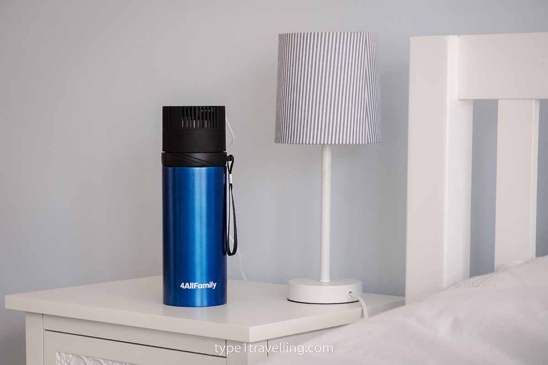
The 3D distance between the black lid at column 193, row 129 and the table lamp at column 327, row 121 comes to 0.2 m.
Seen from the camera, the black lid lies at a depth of 1.5 m.
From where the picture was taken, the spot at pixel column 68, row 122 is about 2.1 m away.
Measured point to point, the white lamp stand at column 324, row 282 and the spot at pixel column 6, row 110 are 0.9 m apart.
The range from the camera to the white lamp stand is 1.6 m.
